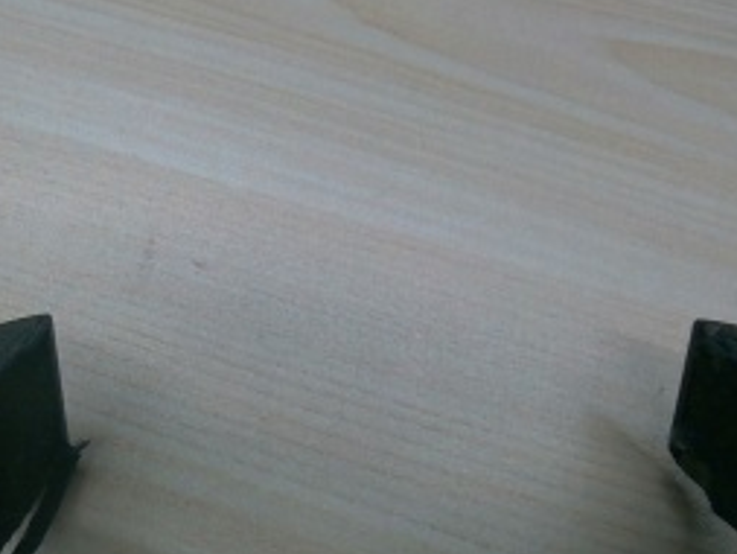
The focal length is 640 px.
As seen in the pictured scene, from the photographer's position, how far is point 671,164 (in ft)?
0.51

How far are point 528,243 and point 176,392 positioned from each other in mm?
80

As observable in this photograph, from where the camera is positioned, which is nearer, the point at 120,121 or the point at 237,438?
the point at 237,438

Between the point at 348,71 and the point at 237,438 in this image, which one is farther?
the point at 348,71

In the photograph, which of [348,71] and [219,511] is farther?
[348,71]

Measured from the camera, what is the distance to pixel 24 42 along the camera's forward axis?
15.4 centimetres

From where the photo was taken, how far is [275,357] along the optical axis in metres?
0.12

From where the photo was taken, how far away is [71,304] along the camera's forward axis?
12.1 centimetres

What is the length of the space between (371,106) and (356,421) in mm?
78

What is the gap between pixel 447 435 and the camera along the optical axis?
118mm

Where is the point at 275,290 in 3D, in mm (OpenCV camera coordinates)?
(-19, 3, 128)

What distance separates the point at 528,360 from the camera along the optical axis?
127 mm

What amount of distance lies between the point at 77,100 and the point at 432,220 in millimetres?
89

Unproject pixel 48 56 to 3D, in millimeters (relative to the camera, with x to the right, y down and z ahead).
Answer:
(-80, -55, 153)

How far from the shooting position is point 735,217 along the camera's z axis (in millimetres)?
151

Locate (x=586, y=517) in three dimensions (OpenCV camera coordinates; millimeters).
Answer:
(38, 42, 114)

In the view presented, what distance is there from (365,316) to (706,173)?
3.56 inches

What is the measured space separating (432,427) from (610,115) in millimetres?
94

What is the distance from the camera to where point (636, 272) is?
0.14 m

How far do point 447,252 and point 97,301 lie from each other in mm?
73

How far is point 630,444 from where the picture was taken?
121mm
